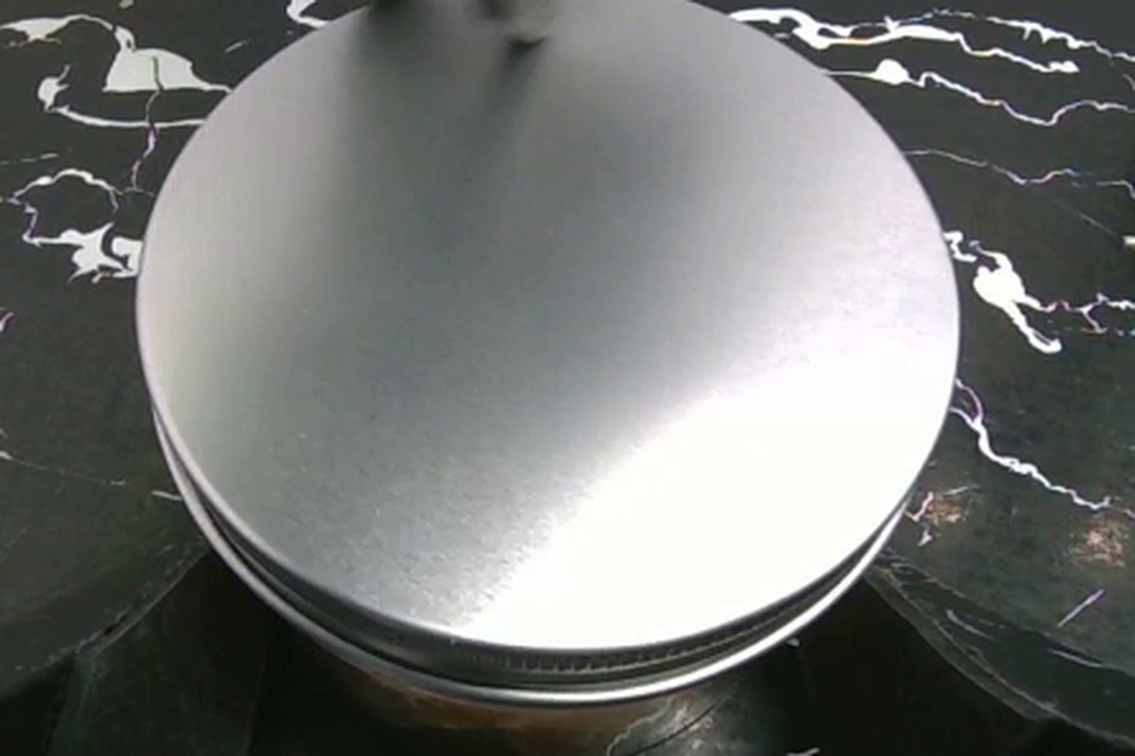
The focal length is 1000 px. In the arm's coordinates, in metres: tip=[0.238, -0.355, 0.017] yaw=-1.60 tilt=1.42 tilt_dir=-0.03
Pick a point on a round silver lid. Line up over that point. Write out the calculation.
Round silver lid: at (549, 349)
Spot straight below the gripper: (544, 538)
Offset right in the image ~ 0.001 m
Offset up in the image ~ -0.008 m, after correcting for the viewing angle (in raw pixels, the point is above the landing spot)
Image right, in the arm's axes = (cos(yaw), sin(yaw)) = (cos(-1.60), sin(-1.60)) = (-0.029, -1.000)
Image up, in the arm's axes = (-sin(yaw), cos(yaw)) = (1.000, -0.029)
Move = offset right * image right + offset up * image up = 0.001 * (-0.029, -1.000) + (-0.008) * (1.000, -0.029) = (-0.008, -0.001) m
Goal = tip + move = (0.238, -0.355) + (-0.008, -0.001) = (0.230, -0.356) m
Length of the move = sqrt((-0.008)**2 + (-0.001)**2) = 0.008 m
Lined up before the move (within 0.02 m)? 0.008 < 0.02, so yes
